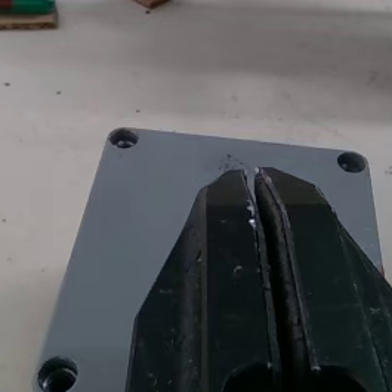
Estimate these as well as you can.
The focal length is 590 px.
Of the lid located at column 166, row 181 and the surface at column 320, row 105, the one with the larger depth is the surface at column 320, row 105.
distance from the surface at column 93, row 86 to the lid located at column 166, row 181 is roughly 11.9 centimeters
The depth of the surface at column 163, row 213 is 13.8 centimeters.
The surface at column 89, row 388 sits 11.2 centimeters from the camera.
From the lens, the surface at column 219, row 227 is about 7.5 centimeters away.
